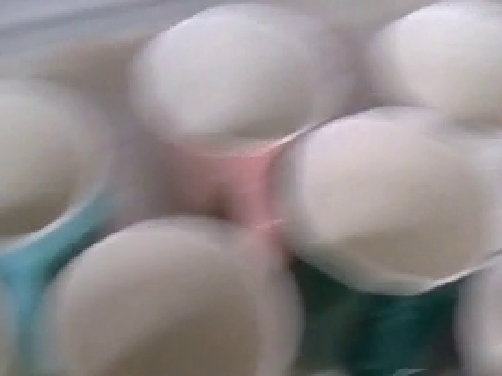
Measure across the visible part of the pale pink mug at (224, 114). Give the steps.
Actual size: about 9.7 cm
Opposite edges: (182, 206), (274, 8)
Apparent size = sqrt((274 - 182)^2 + (206 - 8)^2) = 218 px
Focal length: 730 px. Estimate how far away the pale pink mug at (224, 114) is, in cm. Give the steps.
Depth = focal length * actual size / apparent size = 730 * 9.7 / 218 = 32.5 cm
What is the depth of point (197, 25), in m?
0.318
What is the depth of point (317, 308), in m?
0.284
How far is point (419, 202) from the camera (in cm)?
30.4
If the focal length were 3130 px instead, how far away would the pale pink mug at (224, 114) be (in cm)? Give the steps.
Depth = focal length * actual size / apparent size = 3130 * 9.7 / 218 = 139.3 cm
